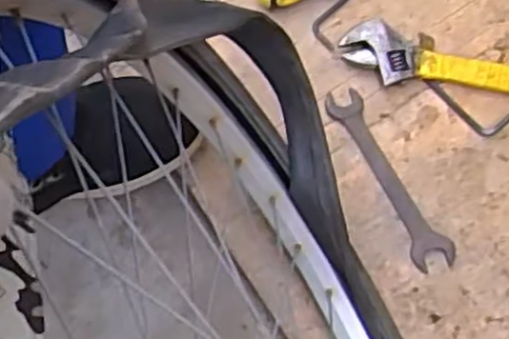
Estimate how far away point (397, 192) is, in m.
0.65
